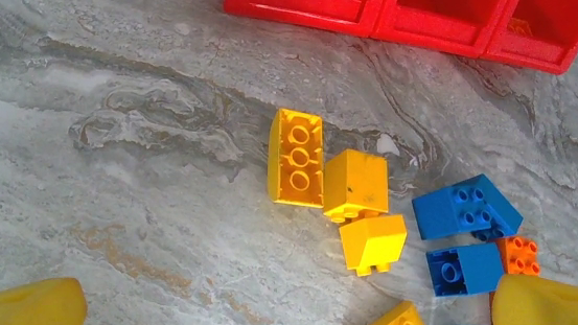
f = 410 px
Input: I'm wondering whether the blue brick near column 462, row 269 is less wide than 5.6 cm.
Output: yes
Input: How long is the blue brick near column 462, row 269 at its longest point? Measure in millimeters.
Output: It's about 49 mm long.
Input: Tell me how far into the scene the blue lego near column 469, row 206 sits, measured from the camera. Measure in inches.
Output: The camera is 11.4 in from the blue lego near column 469, row 206.
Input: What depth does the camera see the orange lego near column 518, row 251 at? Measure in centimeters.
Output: Maybe 31.7 cm.
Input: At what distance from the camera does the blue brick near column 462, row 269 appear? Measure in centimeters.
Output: Close to 27.5 cm.
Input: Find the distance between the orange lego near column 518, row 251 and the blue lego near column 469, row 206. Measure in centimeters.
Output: Around 6.9 cm, point to point.
